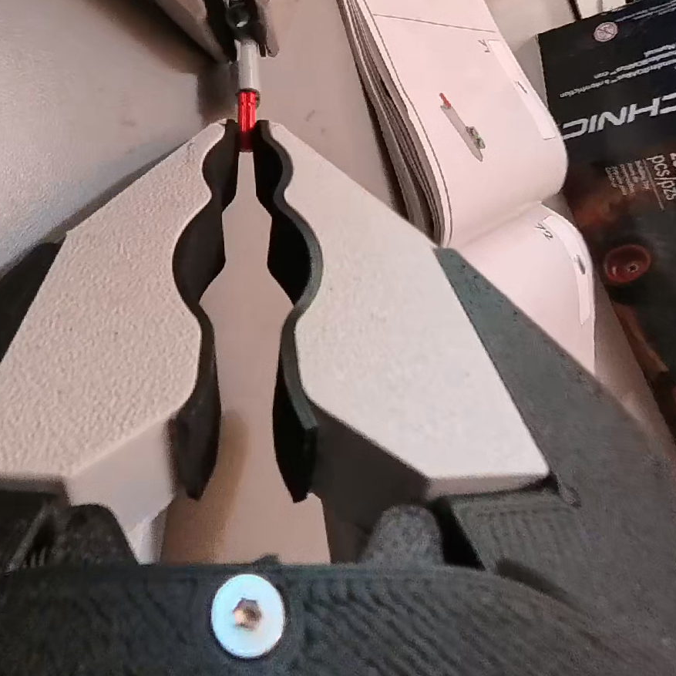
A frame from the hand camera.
the open white instruction booklet located at <428, 84> distance from viewpoint:
0.224 m
the surface at <268, 317> camera range:
0.166 m
the surface at <149, 95> range from camera:
0.137 m
depth to the surface at <126, 356>:
0.076 m
the surface at <525, 23> vs the surface at <527, 620> farther:
The surface at <525, 23>
